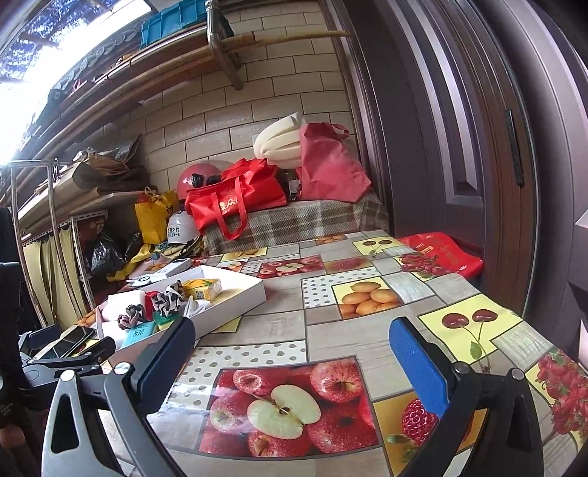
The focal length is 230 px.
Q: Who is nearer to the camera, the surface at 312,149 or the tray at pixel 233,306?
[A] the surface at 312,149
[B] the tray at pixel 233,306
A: [B]
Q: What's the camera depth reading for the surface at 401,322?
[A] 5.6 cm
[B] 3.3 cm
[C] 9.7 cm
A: [C]
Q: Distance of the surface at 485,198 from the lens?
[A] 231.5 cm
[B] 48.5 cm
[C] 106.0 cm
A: [B]
